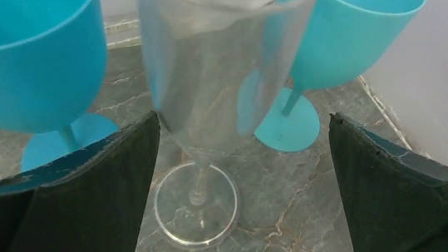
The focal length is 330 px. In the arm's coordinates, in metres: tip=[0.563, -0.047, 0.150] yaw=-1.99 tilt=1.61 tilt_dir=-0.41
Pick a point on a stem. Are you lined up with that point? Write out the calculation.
Stem: pixel (295, 94)
Spot straight below the gripper: (208, 220)
Error right in the image ~ 0.065 m
Error up in the image ~ 0.098 m
Image right, in the arm's axes = (cos(yaw), sin(yaw)) = (cos(-1.99), sin(-1.99)) = (-0.407, -0.913)
Image up, in the arm's axes = (-sin(yaw), cos(yaw)) = (0.913, -0.407)
Move = error right * image right + error up * image up = 0.065 * (-0.407, -0.913) + 0.098 * (0.913, -0.407) = (0.063, -0.099) m
Target = tip + move = (0.563, -0.047) + (0.063, -0.099) = (0.626, -0.146) m
Length of the move = sqrt(0.063**2 + (-0.099)**2) = 0.117 m
Lined up (within 0.02 m)? 0.117 >= 0.02, so no
